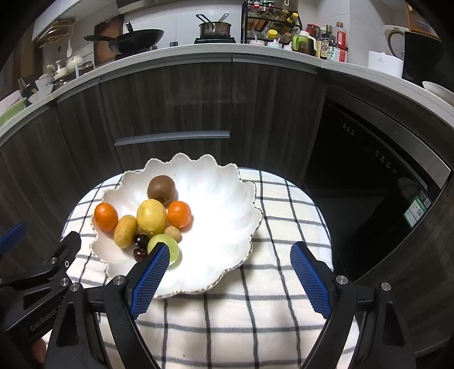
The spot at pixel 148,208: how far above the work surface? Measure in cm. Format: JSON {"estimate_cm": 6.0}
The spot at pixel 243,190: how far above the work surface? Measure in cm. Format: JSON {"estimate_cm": 5.6}
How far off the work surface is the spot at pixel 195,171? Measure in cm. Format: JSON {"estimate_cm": 4.3}
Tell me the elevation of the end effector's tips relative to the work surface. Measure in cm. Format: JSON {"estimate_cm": 14.2}
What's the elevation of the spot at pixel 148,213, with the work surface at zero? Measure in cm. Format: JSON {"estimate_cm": 5.7}
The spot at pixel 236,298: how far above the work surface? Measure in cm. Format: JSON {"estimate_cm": 0.0}
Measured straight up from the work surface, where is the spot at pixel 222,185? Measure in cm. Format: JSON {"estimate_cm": 3.7}
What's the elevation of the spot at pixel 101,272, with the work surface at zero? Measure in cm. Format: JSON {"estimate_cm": 0.0}
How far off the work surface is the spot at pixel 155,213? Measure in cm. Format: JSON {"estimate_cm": 5.3}
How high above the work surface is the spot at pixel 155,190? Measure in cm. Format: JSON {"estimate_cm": 5.0}
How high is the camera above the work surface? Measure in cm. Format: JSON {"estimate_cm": 25.7}
